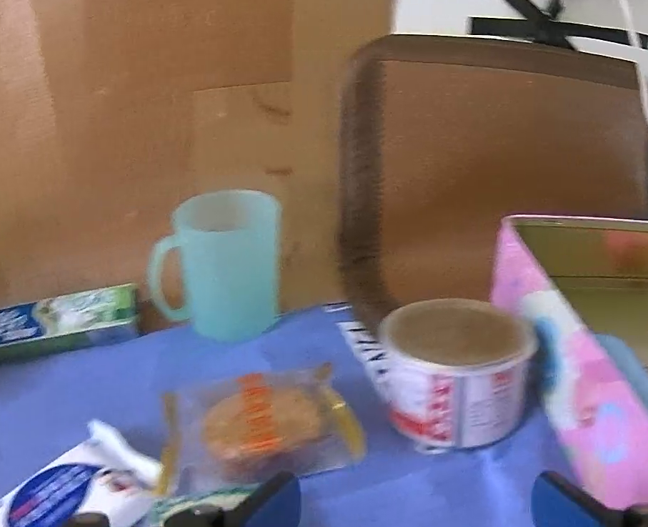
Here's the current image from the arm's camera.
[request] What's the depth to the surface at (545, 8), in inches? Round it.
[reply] 19 in
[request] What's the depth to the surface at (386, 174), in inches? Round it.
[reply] 19 in
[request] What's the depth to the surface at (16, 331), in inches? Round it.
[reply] 16 in
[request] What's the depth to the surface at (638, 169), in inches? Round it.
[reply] 21 in
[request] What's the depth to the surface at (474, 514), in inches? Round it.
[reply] 9 in
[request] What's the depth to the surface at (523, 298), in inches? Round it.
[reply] 13 in
